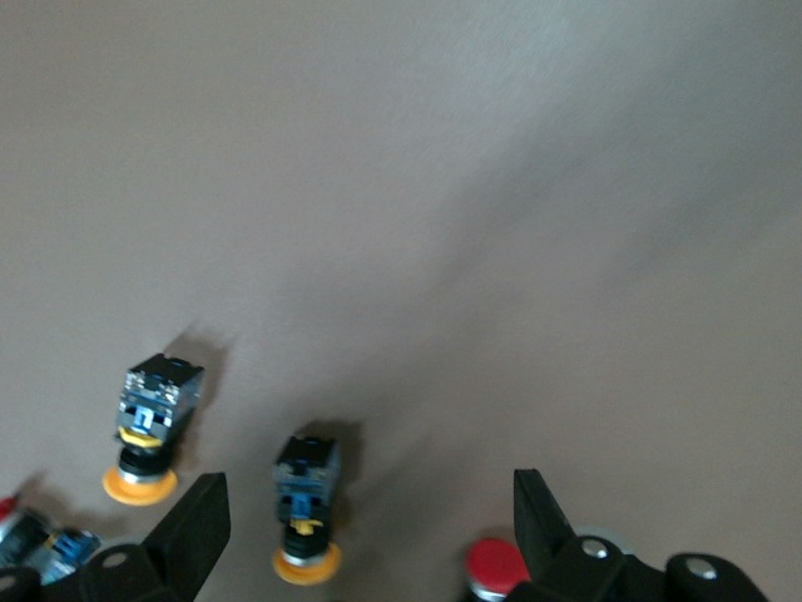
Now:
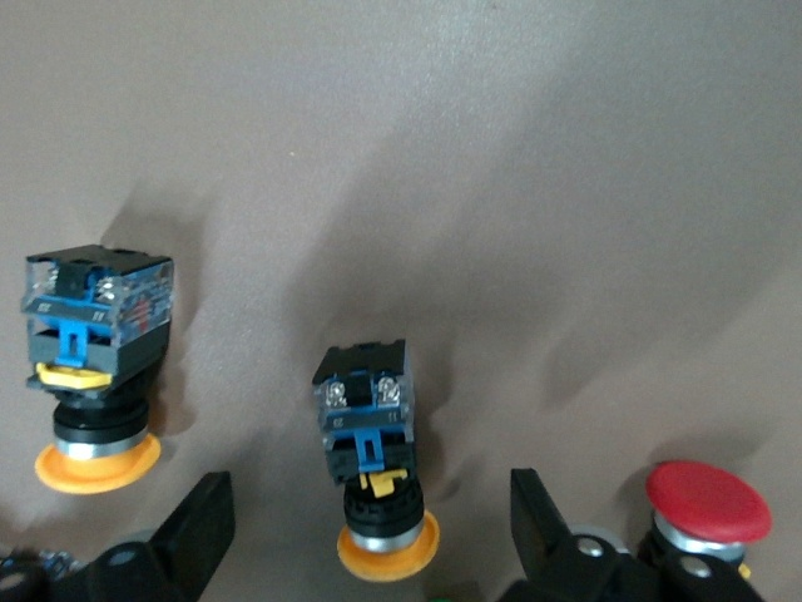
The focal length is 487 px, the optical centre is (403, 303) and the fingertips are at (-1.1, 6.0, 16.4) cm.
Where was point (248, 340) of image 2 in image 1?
[242, 422]
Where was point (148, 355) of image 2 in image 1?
[181, 425]
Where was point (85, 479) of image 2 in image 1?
[130, 495]
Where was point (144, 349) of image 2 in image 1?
[180, 423]
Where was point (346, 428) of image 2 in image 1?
[289, 491]
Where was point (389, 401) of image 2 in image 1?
[316, 481]
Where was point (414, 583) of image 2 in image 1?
[318, 589]
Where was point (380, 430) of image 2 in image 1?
[310, 496]
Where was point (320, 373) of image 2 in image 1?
[279, 456]
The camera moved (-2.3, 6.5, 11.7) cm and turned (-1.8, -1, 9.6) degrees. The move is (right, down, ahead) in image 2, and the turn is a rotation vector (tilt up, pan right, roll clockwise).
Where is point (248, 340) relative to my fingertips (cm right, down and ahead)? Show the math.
Same point in image 1: (242, 422)
Lens distortion: small
Without the rotation = (242, 422) rotated by (1.8, 1, -9.6) degrees = (273, 429)
Shift in y = 429 − 340 = 89 px
Pixels from centre = 429 − 303 = 126 px
Depth = (focal length × move down − pixels from centre × move ahead) ÷ shift = (487 × 6.5 − 126 × 11.7) ÷ 89 = (3165.5 − 1474.2) ÷ 89 = 1691.3 ÷ 89 = 19.0 cm
Right of the camera = (x − centre x) × depth ÷ focal length = (248 − 403) × 19.0 ÷ 487 = -6.0 cm
Down from the camera = (y − centre y) × depth ÷ focal length = (340 − 303) × 19.0 ÷ 487 = 1.4 cm
Offset = (right, down, depth) − fingertips = (-6.0, 1.4, 19.0) − (-1.1, 6.0, 16.4) = (-4.9, -4.6, 2.6) cm
Between the fingers? no
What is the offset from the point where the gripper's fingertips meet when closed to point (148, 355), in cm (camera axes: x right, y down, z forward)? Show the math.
Same point in image 1: (181, 425)
Lens distortion: small
Without the rotation = (181, 425) rotated by (1.8, 1, -9.6) degrees = (215, 442)
Shift in y = 442 − 355 = 87 px
Pixels from centre = 442 − 303 = 139 px
Depth = (focal length × move down − pixels from centre × move ahead) ÷ shift = (487 × 6.5 − 139 × 11.7) ÷ 87 = (3165.5 − 1626.3) ÷ 87 = 1539.2 ÷ 87 = 17.7 cm
Right of the camera = (x − centre x) × depth ÷ focal length = (148 − 403) × 17.7 ÷ 487 = -9.3 cm
Down from the camera = (y − centre y) × depth ÷ focal length = (355 − 303) × 17.7 ÷ 487 = 1.9 cm
Offset = (right, down, depth) − fingertips = (-9.3, 1.9, 17.7) − (-1.1, 6.0, 16.4) = (-8.2, -4.1, 1.3) cm
Between the fingers? no
